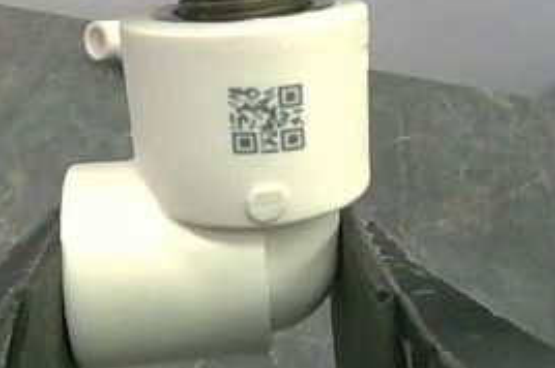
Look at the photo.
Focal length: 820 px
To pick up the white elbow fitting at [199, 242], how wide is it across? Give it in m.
0.047
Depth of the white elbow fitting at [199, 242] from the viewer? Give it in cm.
12.1
